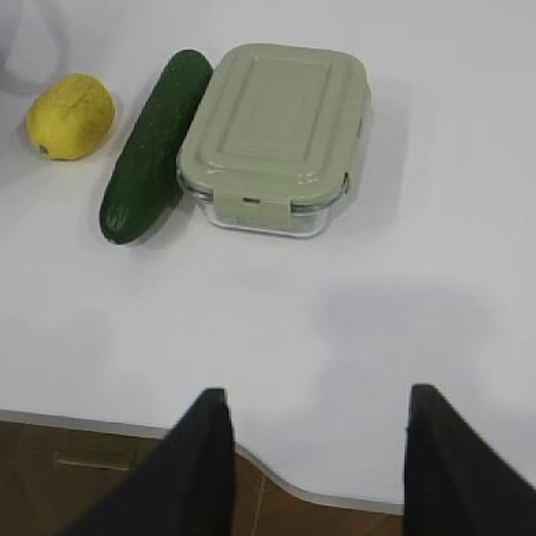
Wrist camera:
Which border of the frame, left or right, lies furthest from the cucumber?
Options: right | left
right
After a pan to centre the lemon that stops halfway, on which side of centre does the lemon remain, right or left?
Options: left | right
left
